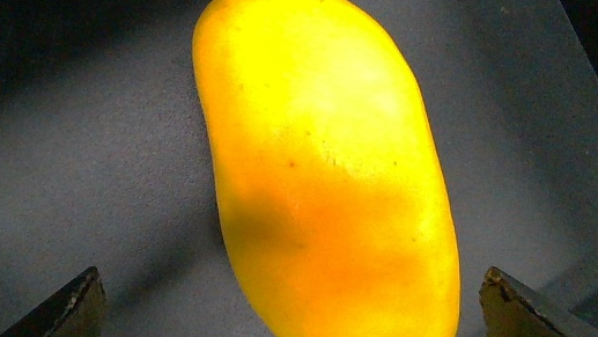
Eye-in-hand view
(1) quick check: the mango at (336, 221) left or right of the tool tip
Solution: Right
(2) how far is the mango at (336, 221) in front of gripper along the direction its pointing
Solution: 0.7 cm
